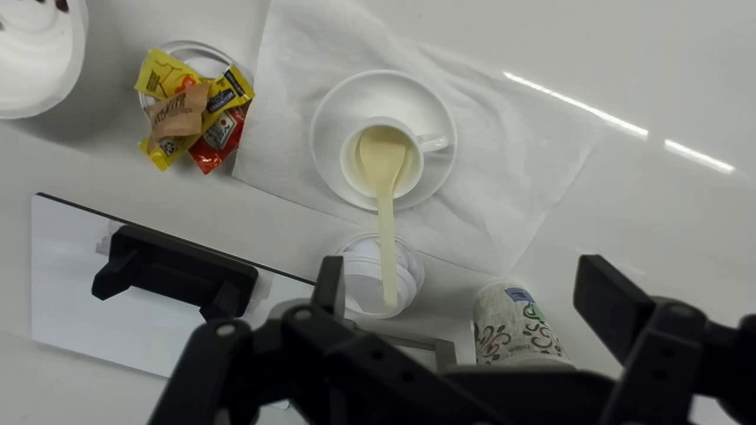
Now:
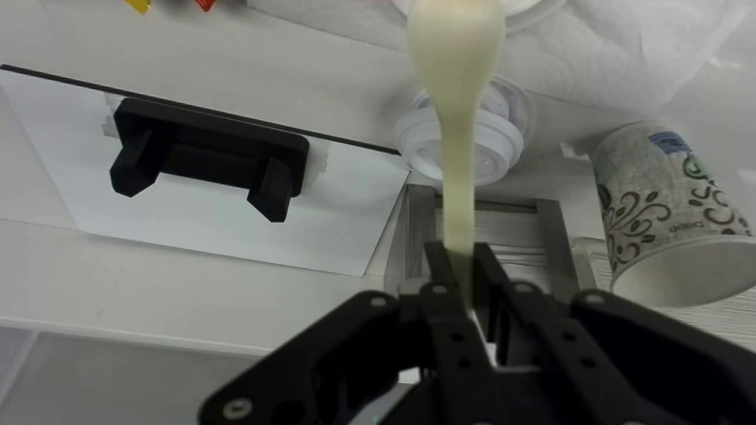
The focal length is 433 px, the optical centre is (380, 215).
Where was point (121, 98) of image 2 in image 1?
[121, 224]
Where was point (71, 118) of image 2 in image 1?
[74, 236]
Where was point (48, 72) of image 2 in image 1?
[72, 201]
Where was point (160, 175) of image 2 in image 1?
[131, 287]
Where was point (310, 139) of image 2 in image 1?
[260, 270]
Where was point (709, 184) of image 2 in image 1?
[539, 322]
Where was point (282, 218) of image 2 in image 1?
hidden
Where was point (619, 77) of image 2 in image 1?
[478, 246]
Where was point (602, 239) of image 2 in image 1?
hidden
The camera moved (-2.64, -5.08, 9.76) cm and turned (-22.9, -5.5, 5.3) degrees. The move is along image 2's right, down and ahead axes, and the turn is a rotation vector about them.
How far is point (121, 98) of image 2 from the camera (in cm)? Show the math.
Match in image 1: (121, 224)
Lens distortion: small
With the camera's turn undone = (121, 224) rotated by (22.9, 5.5, -5.3) degrees = (155, 70)
Shift in x = 155 - 121 = 34 px
Pixels from centre = 155 - 380 = -225 px
Depth = (focal length * move right - pixels from centre * move ahead) / shift = (433 * (-2.64) - (-225) * 9.76) / 34 = (-1143.12 - (-2196)) / 34 = 1052.88 / 34 = 31.0 cm
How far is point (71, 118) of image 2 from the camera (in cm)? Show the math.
Match in image 1: (74, 236)
Lens distortion: small
With the camera's turn undone = (74, 236) rotated by (22.9, 5.5, -5.3) degrees = (115, 88)
Shift in x = 115 - 71 = 44 px
Pixels from centre = 115 - 380 = -265 px
Depth = (focal length * move right - pixels from centre * move ahead) / shift = (433 * (-2.64) - (-265) * 9.76) / 44 = (-1143.12 - (-2586.4)) / 44 = 1443.28 / 44 = 32.8 cm
